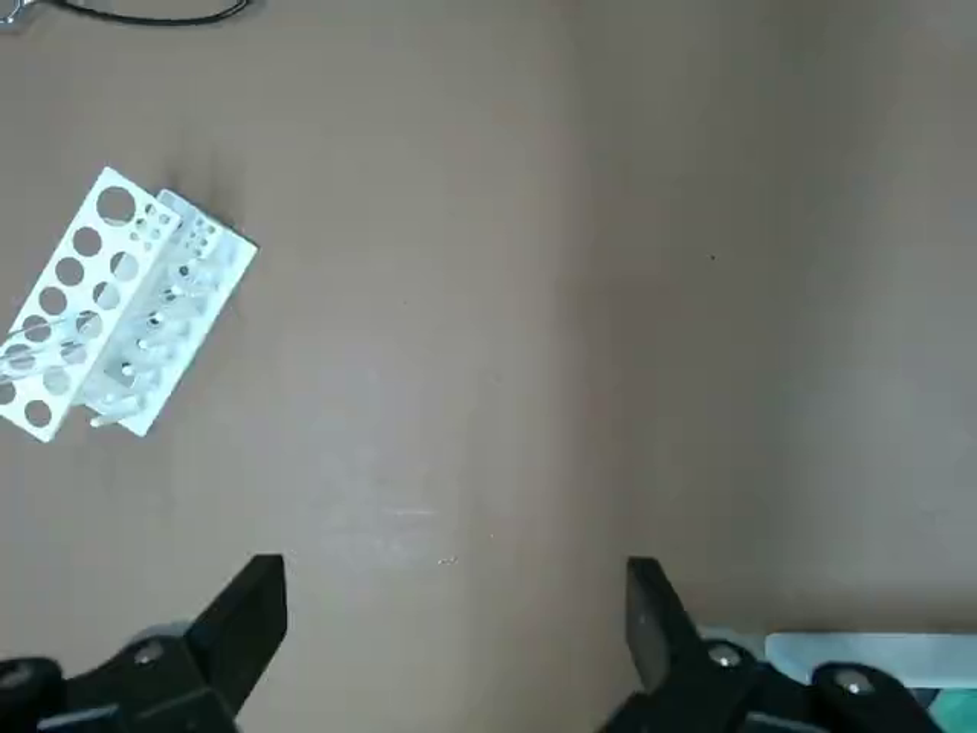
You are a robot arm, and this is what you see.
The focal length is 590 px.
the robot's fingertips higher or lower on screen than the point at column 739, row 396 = Lower.
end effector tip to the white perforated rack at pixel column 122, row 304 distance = 43.5 cm.
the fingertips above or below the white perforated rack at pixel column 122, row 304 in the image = Below.
